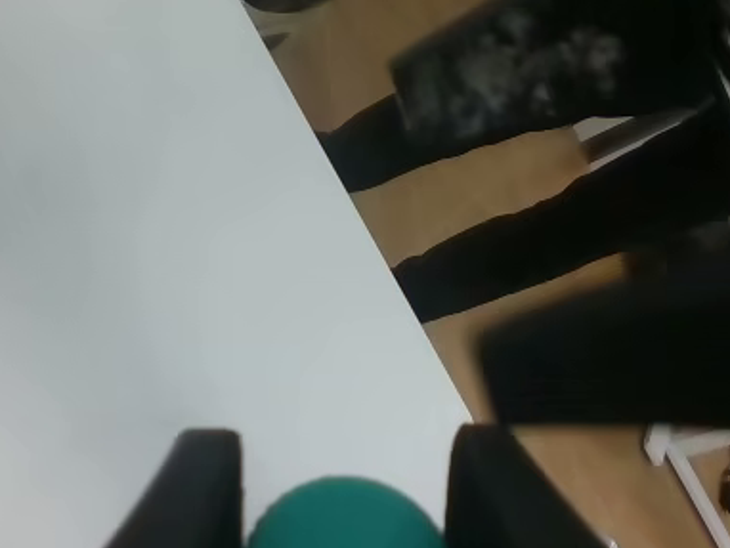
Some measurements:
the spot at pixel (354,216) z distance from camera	0.683 meters
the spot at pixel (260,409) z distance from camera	0.532 meters
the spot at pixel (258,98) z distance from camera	0.645 meters
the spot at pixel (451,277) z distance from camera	1.494 meters
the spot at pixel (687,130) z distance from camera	1.376 meters
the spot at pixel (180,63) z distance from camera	0.590 meters
